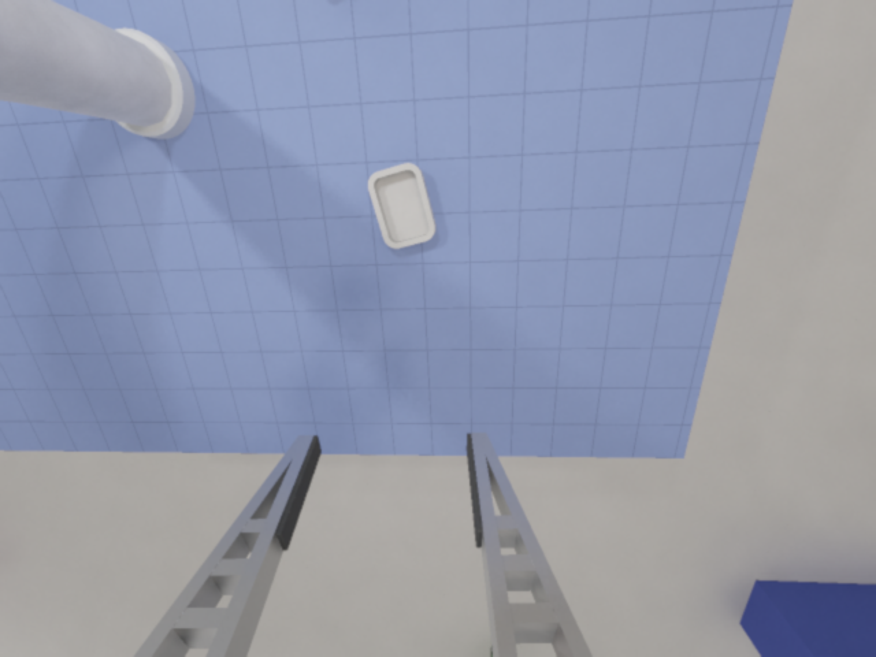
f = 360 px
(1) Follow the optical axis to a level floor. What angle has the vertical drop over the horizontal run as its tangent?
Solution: 70 deg
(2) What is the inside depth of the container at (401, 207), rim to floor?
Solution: 1.5 cm
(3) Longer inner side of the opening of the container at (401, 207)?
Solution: 6.6 cm
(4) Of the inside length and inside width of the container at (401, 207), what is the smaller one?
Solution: 4.5 cm
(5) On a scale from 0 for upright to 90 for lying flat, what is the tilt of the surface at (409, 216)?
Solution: 90 deg
